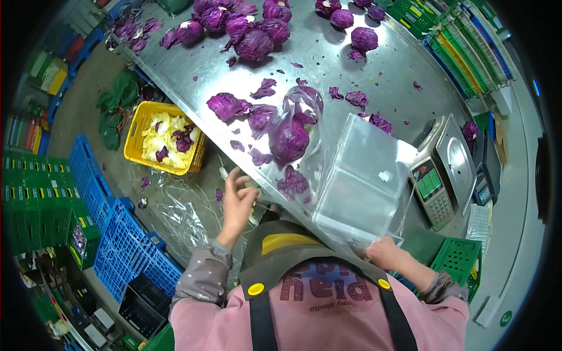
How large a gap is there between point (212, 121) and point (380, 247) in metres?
0.54

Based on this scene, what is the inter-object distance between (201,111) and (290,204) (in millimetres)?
378

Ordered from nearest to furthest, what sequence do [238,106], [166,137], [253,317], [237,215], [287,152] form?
[253,317] → [237,215] → [287,152] → [238,106] → [166,137]

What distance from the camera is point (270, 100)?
482 millimetres

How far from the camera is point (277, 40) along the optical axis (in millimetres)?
433

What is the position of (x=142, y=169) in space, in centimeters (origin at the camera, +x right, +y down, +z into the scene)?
(-113.5, -9.0, 121.7)

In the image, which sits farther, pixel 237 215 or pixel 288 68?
pixel 288 68

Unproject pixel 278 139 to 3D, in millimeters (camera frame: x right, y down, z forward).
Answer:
(6, -90, 402)

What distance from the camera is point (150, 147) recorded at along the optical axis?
1.09 metres

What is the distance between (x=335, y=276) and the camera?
22.9cm

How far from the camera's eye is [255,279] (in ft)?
0.75

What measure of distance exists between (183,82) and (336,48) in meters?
0.56

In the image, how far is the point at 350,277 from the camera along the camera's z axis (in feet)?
0.73

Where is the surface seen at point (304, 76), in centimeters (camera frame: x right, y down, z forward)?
(9.2, -32.6, 49.3)

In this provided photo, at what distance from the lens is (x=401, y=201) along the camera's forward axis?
499mm

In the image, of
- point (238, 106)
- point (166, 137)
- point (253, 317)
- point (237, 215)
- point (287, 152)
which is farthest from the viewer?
point (166, 137)

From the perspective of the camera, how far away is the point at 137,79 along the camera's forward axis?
1037mm

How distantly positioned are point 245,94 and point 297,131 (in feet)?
0.72

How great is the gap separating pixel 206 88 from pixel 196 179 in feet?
2.96

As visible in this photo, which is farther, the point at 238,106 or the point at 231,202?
the point at 238,106

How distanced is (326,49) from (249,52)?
291 millimetres

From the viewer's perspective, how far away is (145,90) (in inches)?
44.46
